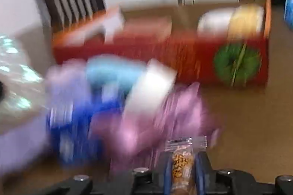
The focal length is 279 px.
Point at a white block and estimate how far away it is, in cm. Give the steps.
Location: (150, 91)
Edge pixels: (135, 82), (164, 101)
Size in the image = √((164 − 135)² + (101 − 82)²) = 35 px
Real size ≈ 3.5 cm
Distance = focal length × real size ÷ size in the image = 279 × 3.5 ÷ 35 = 27.9 cm
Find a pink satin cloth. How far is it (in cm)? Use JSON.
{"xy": [160, 122], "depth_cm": 22.9}
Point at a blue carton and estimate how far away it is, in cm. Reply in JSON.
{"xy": [74, 134], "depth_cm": 23.3}
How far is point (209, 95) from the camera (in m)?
0.336
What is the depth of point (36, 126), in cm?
25.6
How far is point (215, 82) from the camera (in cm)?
34.7
